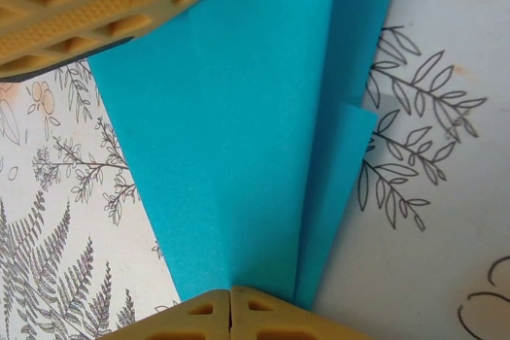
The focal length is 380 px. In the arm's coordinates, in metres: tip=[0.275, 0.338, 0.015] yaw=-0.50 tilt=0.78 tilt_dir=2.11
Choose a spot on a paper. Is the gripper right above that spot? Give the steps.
Paper: pixel (238, 130)
Going straight down, the gripper lands at: (239, 303)
Error right in the image ≈ 0.006 m
Error up in the image ≈ 0.043 m
Image right, in the arm's axes = (cos(yaw), sin(yaw)) = (cos(-0.50), sin(-0.50)) = (0.878, -0.479)
Image up, in the arm's axes = (-sin(yaw), cos(yaw)) = (0.479, 0.878)
Move = error right * image right + error up * image up = 0.006 * (0.878, -0.479) + 0.043 * (0.479, 0.878) = (0.026, 0.035) m
New position = tip + move = (0.275, 0.338) + (0.026, 0.035) = (0.301, 0.373) m
Length of the move = sqrt(0.026^2 + 0.035^2) = 0.044 m
Lined up (within 0.02 m)? 0.044 >= 0.02, so no
